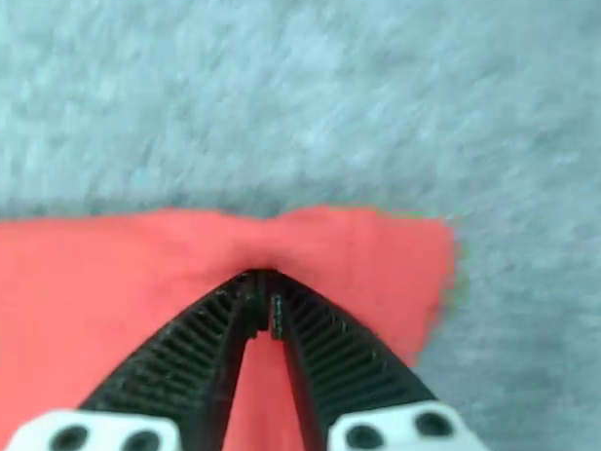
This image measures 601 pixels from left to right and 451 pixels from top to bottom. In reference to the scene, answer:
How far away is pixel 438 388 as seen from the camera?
141mm

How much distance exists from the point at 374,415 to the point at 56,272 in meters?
0.11

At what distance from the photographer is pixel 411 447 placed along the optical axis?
7.2 centimetres

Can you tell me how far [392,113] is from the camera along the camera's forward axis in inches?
5.10

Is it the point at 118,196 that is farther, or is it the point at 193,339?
the point at 118,196

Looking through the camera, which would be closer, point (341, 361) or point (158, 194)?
point (341, 361)

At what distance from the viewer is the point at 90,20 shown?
0.413ft

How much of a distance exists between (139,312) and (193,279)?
20 mm

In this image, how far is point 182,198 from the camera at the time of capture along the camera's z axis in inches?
5.20

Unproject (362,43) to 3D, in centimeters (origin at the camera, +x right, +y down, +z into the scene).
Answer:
(1.8, -5.2, 12.7)

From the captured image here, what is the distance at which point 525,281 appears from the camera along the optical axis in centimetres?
13.7

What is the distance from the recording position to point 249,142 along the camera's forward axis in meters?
0.13

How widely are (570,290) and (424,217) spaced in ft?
0.17

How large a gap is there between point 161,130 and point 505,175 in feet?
0.34

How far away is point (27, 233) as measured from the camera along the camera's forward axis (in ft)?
0.44

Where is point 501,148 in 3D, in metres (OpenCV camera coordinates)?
(0.059, -0.023, 0.131)

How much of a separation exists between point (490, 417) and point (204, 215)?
110 mm

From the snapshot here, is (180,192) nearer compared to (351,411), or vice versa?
(351,411)

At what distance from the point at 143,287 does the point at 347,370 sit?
74 millimetres

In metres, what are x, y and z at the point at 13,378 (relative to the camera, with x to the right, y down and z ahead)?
(-0.091, 0.049, 0.139)

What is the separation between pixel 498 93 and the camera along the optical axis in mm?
129
